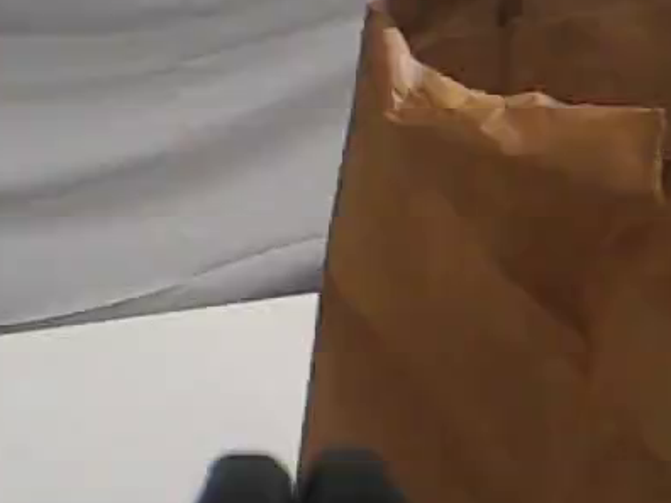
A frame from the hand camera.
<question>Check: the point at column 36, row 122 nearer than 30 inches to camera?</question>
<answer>no</answer>
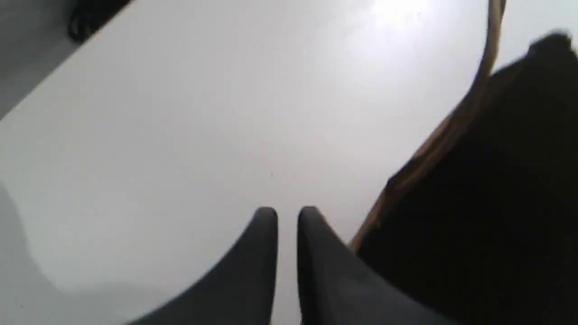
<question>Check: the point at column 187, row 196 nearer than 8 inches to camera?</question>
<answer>no</answer>
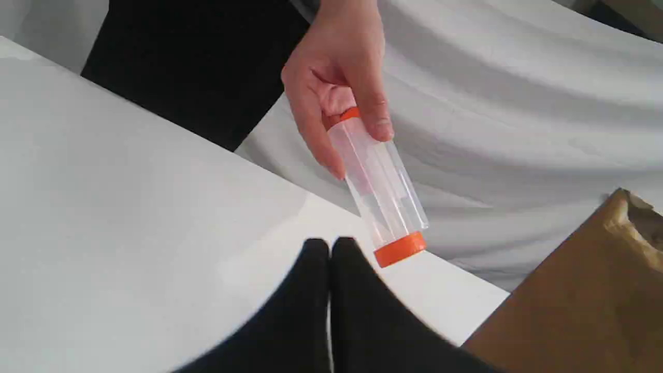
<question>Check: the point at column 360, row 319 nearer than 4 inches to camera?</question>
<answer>yes</answer>
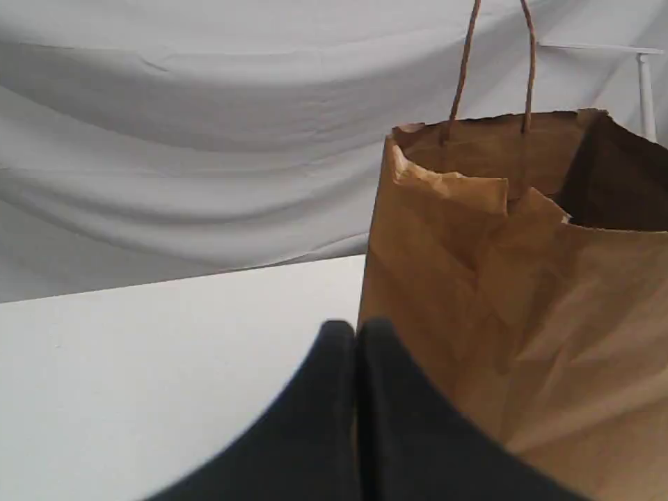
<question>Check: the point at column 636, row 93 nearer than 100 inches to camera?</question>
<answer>yes</answer>
